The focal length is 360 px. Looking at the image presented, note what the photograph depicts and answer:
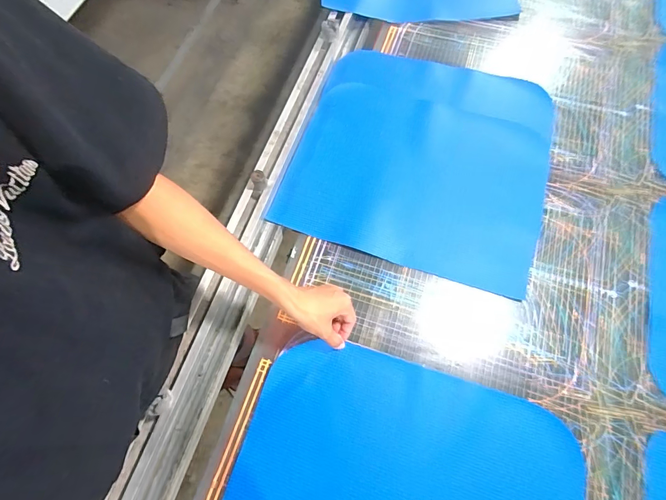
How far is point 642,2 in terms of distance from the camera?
91.1 centimetres

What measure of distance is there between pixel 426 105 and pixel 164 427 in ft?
2.525

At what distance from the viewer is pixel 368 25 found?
87.6 cm

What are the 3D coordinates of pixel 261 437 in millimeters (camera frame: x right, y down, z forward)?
(-109, 284, 550)

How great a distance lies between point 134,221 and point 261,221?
0.963ft

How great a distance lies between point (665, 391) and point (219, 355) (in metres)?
0.697

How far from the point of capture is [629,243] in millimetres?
648

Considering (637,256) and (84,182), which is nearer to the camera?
(84,182)

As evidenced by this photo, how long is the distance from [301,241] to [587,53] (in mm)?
803

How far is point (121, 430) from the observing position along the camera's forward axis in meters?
0.392

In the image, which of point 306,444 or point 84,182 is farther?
point 306,444

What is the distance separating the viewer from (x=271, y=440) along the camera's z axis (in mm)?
548

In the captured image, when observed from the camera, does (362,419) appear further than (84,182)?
Yes

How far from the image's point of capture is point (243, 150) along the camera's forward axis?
5.543 feet

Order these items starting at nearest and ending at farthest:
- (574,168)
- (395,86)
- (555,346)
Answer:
(555,346), (574,168), (395,86)

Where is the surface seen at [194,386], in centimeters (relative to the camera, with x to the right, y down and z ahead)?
(-21.8, 21.4, 56.9)

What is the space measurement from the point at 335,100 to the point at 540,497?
0.768 meters

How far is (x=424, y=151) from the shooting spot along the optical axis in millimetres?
738

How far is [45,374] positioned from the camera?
0.273 m

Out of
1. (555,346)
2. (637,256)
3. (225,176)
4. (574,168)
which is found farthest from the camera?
(225,176)

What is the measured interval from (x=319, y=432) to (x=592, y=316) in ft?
1.590

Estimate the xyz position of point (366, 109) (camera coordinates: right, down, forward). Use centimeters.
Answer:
(7.2, -30.3, 77.8)

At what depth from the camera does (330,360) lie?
0.575m
